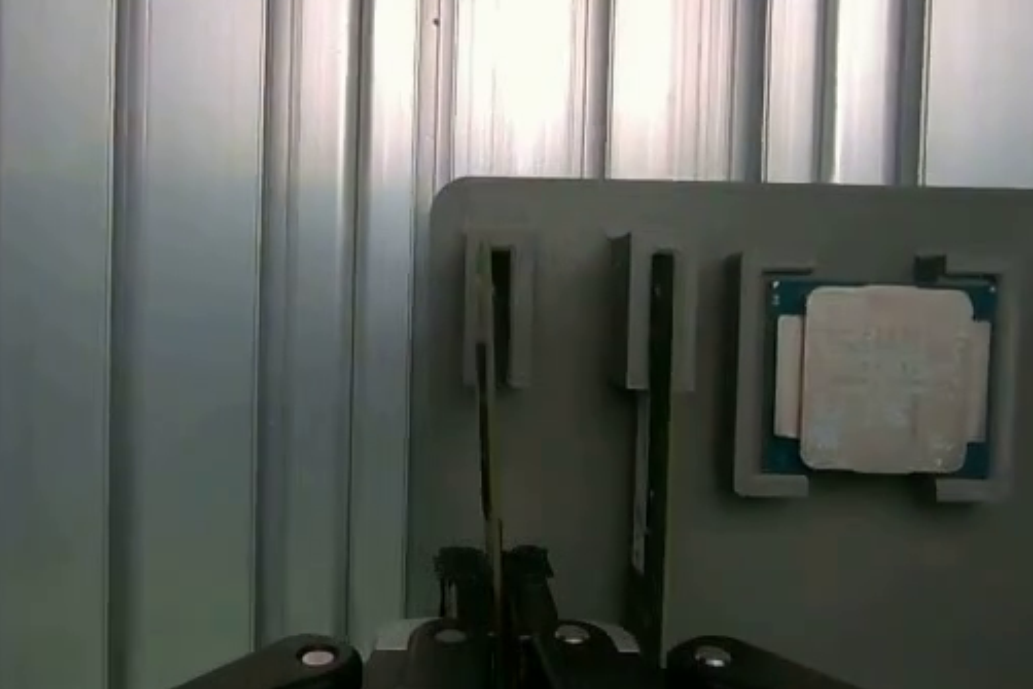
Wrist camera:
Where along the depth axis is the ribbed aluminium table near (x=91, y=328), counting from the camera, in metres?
0.211m

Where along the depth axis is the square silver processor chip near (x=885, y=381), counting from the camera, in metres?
0.185m

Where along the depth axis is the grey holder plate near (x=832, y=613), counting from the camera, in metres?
0.200m

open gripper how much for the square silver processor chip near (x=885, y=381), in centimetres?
4.0cm

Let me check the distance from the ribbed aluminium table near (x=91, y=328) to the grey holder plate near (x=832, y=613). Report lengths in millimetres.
202mm

